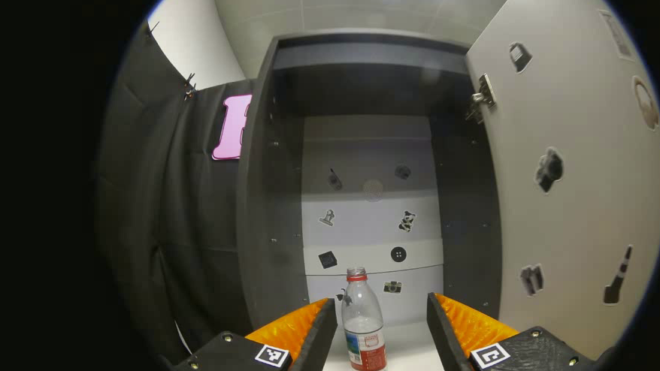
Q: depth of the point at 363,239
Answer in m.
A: I'd estimate 0.559 meters.
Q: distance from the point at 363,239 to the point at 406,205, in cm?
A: That's roughly 14.3 centimeters.
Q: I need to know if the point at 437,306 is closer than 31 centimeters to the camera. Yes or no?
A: Yes
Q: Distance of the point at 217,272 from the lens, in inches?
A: 29.2 inches.
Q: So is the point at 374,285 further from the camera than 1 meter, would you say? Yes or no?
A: No
